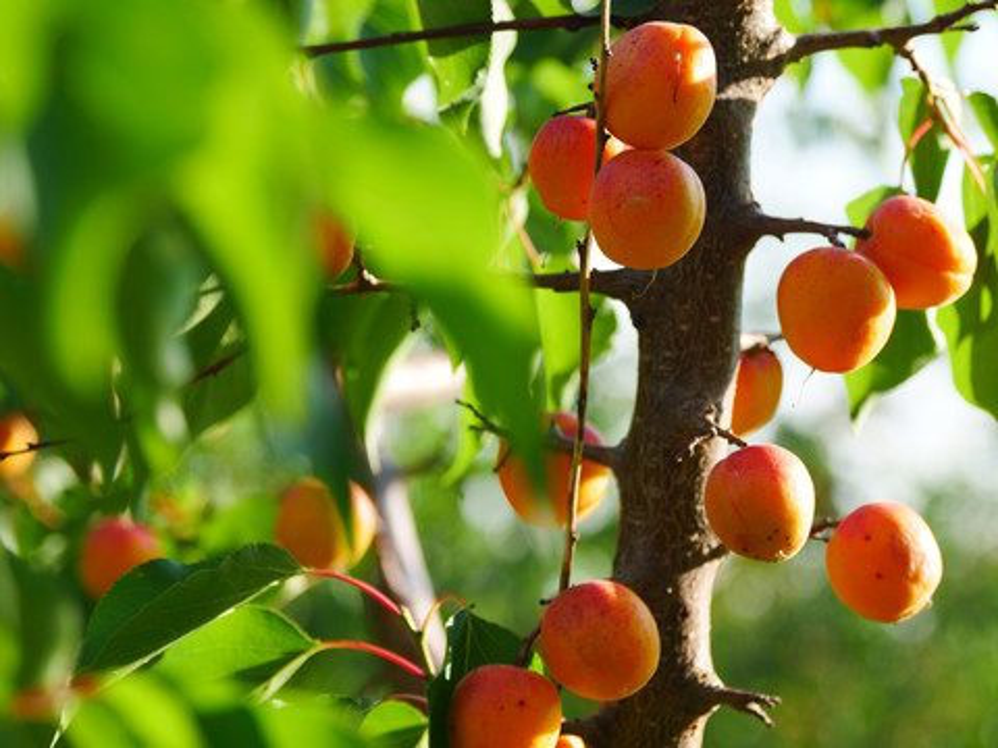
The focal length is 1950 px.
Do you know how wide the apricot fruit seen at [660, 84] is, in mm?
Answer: about 41 mm
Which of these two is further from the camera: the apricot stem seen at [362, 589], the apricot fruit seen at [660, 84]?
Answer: the apricot stem
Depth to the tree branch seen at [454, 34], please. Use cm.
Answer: about 69.5 cm
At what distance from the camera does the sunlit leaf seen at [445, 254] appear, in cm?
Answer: about 40.1 cm
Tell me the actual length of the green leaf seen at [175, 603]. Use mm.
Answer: about 81 mm
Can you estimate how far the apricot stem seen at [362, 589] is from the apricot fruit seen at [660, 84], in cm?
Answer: about 25.1 cm
